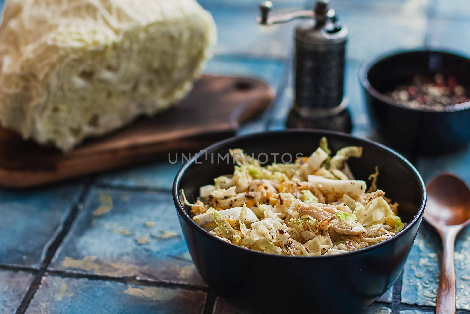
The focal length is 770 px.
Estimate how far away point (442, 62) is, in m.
0.655
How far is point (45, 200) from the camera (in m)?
0.590
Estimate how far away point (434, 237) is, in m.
0.526
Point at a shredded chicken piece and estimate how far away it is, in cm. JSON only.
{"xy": [335, 221], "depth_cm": 44.9}
